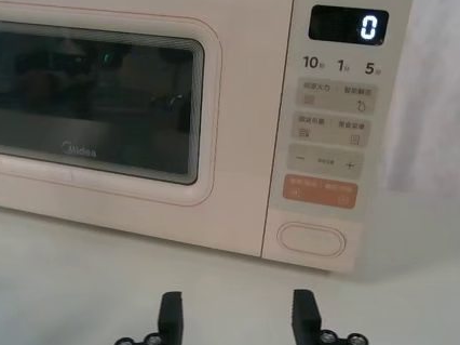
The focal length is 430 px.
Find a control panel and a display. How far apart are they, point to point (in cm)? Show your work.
Control panel: pixel (332, 119), depth ≈ 32.2 cm
Display: pixel (348, 25), depth ≈ 29.6 cm
Offset in the image plane ≈ 6.3 cm
Depth offset = 32.2 - 29.6 = 2.6 cm
Total distance = sqrt(offset in the image plane^2 + depth offset^2) = sqrt(6.3^2 + 2.6^2) = 6.8 cm
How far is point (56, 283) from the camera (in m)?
0.350
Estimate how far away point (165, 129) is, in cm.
36.5
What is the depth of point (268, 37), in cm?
31.2
